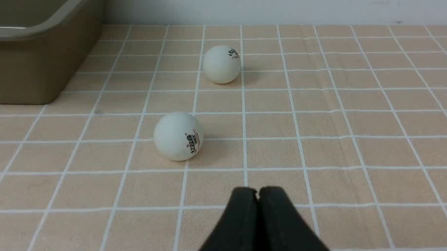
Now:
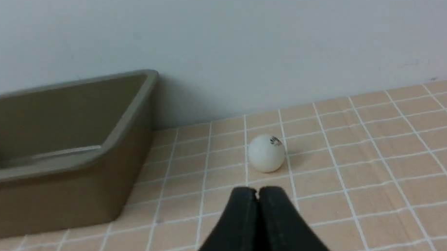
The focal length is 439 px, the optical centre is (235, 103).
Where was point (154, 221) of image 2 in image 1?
[92, 111]
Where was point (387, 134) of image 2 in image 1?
[343, 67]
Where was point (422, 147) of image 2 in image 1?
[375, 84]
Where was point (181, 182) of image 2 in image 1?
[127, 78]
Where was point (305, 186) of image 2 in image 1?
[254, 102]
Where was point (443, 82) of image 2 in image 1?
[408, 27]
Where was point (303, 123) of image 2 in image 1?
[263, 43]
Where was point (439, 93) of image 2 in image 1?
[402, 37]
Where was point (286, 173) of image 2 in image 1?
[238, 88]
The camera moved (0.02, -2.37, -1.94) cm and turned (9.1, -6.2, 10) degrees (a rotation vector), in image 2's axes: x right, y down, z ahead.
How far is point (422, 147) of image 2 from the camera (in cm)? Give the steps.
Same point in image 1: (375, 84)
Lens distortion: small
Corrected for the turn = (375, 84) rotated by (-9.1, 6.2, -10) degrees = (430, 125)
Parallax in y = 125 - 147 = -22 px
Pixels from centre = 125 - 103 = 22 px
Depth = (focal length · move down - pixels from centre · move ahead) / parallax = (439 · (-2.37) - 22 · (-1.94)) / (-22) = (-1040.43 - (-42.68)) / (-22) = -997.75 / (-22) = 45.4 cm
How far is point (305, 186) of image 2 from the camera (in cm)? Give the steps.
Same point in image 1: (254, 102)
Lens distortion: small
Corrected for the turn = (254, 102) rotated by (-9.1, 6.2, -10) degrees = (308, 165)
Parallax in y = 165 - 186 = -21 px
Pixels from centre = 165 - 103 = 62 px
Depth = (focal length · move down - pixels from centre · move ahead) / parallax = (439 · (-2.37) - 62 · (-1.94)) / (-21) = (-1040.43 - (-120.28)) / (-21) = -920.15 / (-21) = 43.8 cm
